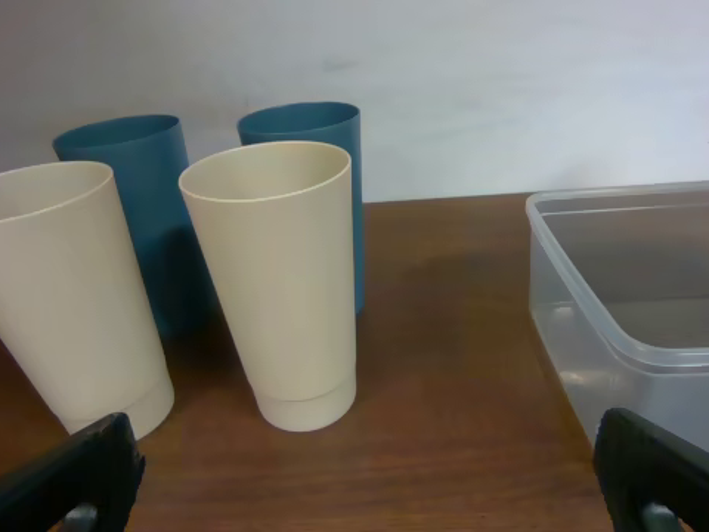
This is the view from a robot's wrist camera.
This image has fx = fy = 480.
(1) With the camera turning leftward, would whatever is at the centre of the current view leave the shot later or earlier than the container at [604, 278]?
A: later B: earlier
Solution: A
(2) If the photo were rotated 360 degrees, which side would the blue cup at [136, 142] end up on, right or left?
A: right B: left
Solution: B
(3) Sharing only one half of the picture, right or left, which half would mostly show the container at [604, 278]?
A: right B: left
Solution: A
